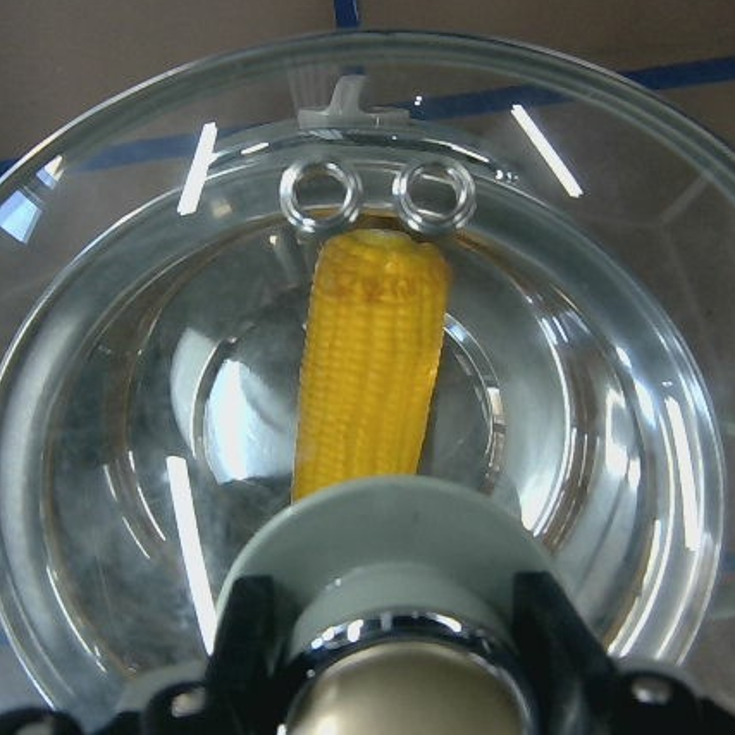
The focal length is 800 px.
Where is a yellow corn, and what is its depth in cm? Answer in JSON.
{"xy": [381, 283], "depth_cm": 27.1}
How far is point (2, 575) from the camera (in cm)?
23.3
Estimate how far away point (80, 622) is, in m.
0.247
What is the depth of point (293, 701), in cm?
12.6
